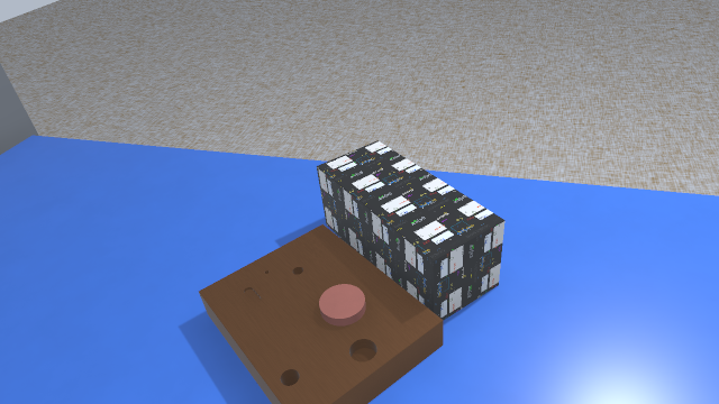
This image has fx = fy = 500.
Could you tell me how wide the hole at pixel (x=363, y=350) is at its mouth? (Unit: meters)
0.025 m.
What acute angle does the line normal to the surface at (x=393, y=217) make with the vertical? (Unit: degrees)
0°.
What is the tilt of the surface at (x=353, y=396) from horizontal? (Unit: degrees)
90°.
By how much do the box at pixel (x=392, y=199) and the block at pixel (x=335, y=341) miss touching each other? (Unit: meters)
0.009 m.
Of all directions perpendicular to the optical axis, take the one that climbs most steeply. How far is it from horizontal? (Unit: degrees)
54°.
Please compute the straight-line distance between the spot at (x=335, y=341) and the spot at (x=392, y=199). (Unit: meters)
0.163 m.
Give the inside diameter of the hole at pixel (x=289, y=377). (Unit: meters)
0.017 m.
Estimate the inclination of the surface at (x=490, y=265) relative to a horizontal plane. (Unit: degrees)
90°.
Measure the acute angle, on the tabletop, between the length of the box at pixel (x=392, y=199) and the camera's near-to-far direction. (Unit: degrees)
30°.
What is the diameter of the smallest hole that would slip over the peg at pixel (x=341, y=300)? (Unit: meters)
0.045 m.
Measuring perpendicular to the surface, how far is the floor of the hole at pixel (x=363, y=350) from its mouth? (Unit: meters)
0.013 m.
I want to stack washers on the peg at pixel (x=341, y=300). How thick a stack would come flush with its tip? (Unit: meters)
0.010 m.
